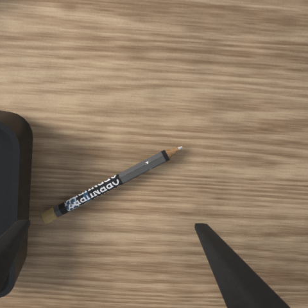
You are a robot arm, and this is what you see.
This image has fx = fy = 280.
The distance between the lens and the surface at (181,27) is 18.5 cm.
The pencil near (109,184) is at a depth of 20.0 cm.
Of the surface at (45,13) and the surface at (33,259), nearest the camera position is the surface at (45,13).
Judging by eye, the surface at (181,19) is 18.3 cm from the camera.
The picture puts the surface at (303,285) at a depth of 26.1 cm.
The surface at (46,221) sits 20.1 cm from the camera.
The depth of the surface at (54,249) is 21.8 cm.
